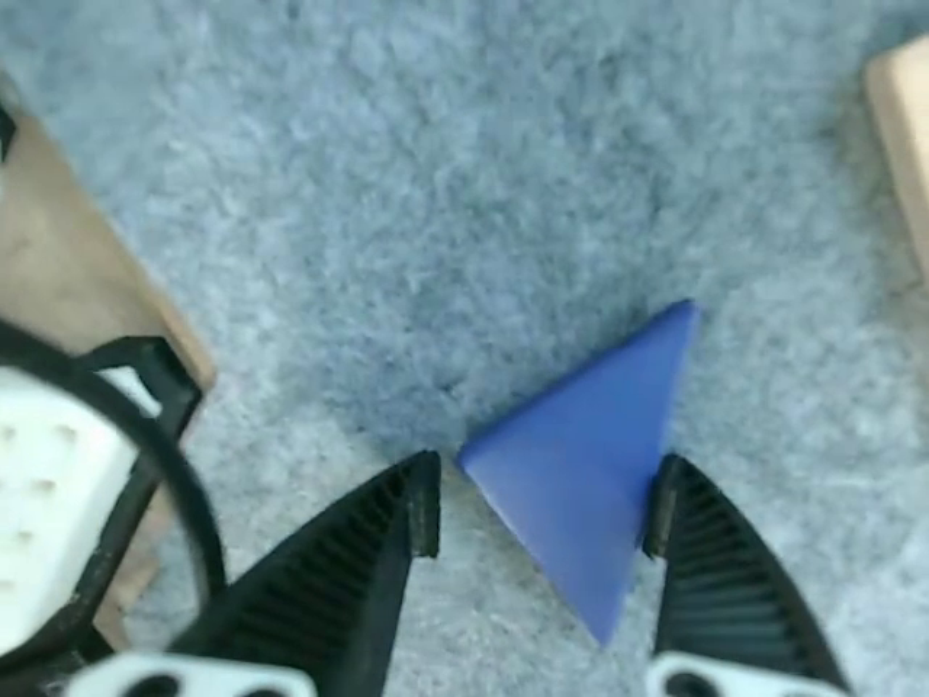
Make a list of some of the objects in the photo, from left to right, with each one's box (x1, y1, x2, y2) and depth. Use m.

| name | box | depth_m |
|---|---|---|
| white plastic device | [0, 367, 161, 655] | 0.107 |
| wooden block | [0, 68, 216, 648] | 0.118 |

